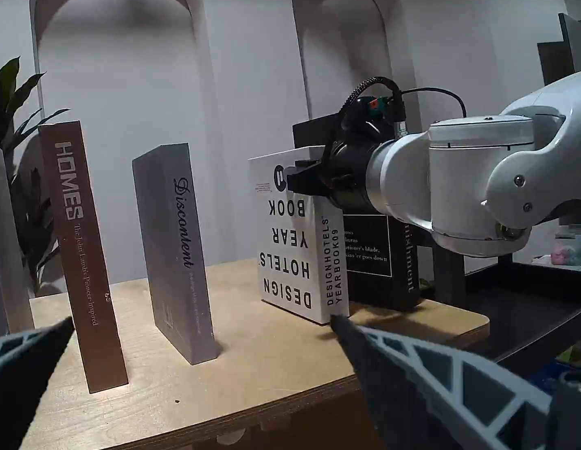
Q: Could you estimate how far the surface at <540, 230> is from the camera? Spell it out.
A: Three hundred forty-five centimetres.
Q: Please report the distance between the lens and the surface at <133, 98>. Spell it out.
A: One hundred eighty-one centimetres.
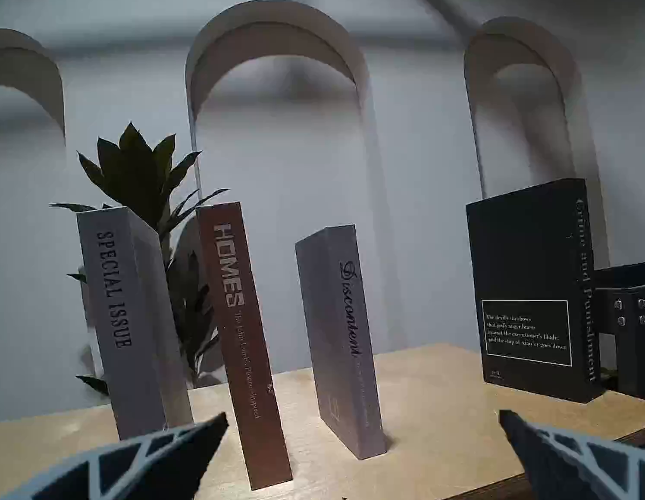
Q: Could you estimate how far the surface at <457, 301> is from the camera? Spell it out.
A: One hundred ninety-two centimetres.
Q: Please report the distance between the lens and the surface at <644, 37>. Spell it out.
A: Two hundred thirty-six centimetres.
